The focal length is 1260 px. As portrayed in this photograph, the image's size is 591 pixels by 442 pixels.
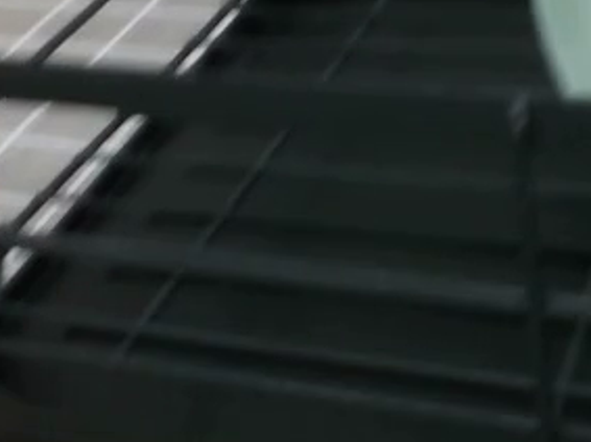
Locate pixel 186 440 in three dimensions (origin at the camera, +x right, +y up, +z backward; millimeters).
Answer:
(-31, -64, -364)

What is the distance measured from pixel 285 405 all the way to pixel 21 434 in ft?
0.26

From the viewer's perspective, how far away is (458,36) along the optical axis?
51.9 centimetres

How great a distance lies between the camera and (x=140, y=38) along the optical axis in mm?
560

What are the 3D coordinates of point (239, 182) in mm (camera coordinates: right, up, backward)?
(-21, 14, -464)

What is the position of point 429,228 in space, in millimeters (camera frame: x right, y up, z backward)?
(45, -2, -422)

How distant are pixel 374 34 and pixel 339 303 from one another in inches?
6.63

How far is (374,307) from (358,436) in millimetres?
55

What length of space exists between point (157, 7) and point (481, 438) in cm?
30.6

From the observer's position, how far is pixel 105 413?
0.38 m

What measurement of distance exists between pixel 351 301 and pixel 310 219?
0.157ft

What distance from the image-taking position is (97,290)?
427mm

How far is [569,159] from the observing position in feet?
1.43

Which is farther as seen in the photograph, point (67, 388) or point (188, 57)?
point (188, 57)

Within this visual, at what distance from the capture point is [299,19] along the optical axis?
0.55 metres

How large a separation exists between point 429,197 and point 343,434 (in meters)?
0.11

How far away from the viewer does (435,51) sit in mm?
513

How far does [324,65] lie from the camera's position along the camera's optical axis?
20.42 inches

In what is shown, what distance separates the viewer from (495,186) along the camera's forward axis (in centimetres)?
43.3
